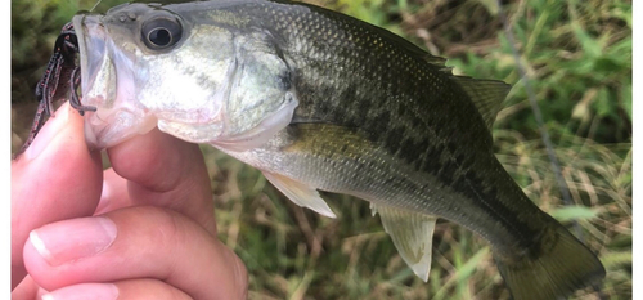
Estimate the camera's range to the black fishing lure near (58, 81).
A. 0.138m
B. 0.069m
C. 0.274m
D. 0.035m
A
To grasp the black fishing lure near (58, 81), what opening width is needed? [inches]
0.5in.
